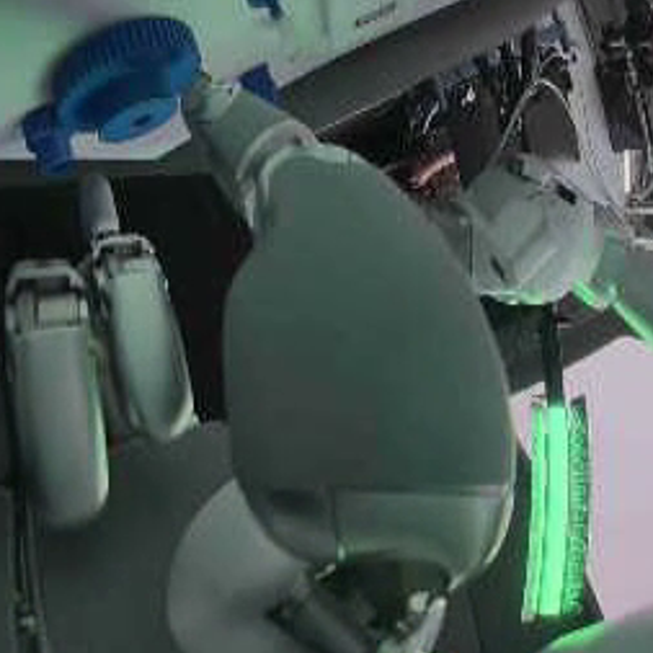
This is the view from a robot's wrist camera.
How much farther from the camera is point (x=424, y=9) than the blue gear located at (x=127, y=78)? I need it in mm.
=> 108
How much distance separates the camera from point (x=241, y=76)? I need it in mm.
=> 176
Find the distance between the blue gear located at (x=127, y=78) and point (x=158, y=24). I need it in mm.
=> 20
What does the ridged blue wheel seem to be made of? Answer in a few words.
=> It looks like plastic.
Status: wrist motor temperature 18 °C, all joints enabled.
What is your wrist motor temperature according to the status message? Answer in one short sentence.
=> My wrist motor temperature is 18 °C.
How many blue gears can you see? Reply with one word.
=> One
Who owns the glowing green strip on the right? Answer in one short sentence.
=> I can't tell from the photo who owns the glowing green strip.
the depth at point (x=140, y=122)? I need it in mm.
=> 113
